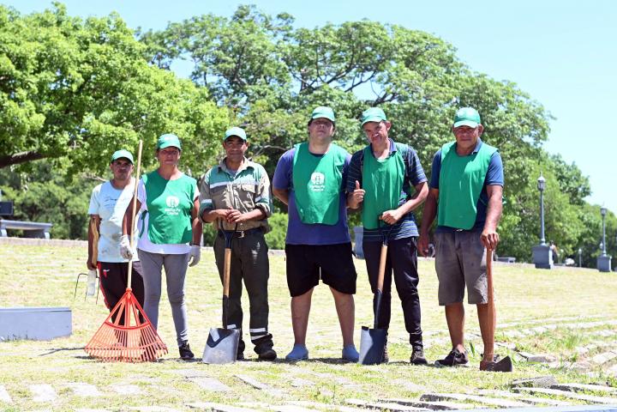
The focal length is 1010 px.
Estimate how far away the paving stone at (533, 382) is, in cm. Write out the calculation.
Edge pixels: (509, 385), (556, 379)
Physical size ≈ 30.1 cm
Apparent size = √((556 - 509)² + (385 - 379)²) = 47 px
Distance from the camera = focal length · physical size / apparent size = 1010 · 30.1 / 47 = 646.8 cm
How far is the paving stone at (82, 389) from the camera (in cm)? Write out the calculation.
Edge pixels: (70, 388), (98, 389)
Physical size ≈ 17.5 cm
Apparent size = √((98 - 70)² + (389 - 388)²) = 28 px
Distance from the camera = focal length · physical size / apparent size = 1010 · 17.5 / 28 = 631.2 cm
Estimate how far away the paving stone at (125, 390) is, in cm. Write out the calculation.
Edge pixels: (112, 389), (141, 389)
Physical size ≈ 17.6 cm
Apparent size = 141 - 112 = 29 px
Distance from the camera = focal length · physical size / apparent size = 1010 · 17.6 / 29 = 613.0 cm
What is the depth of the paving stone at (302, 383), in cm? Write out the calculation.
Edge pixels: (290, 382), (315, 384)
Physical size ≈ 16.1 cm
Apparent size = √((315 - 290)² + (384 - 382)²) = 25 px
Distance from the camera = focal length · physical size / apparent size = 1010 · 16.1 / 25 = 650.4 cm
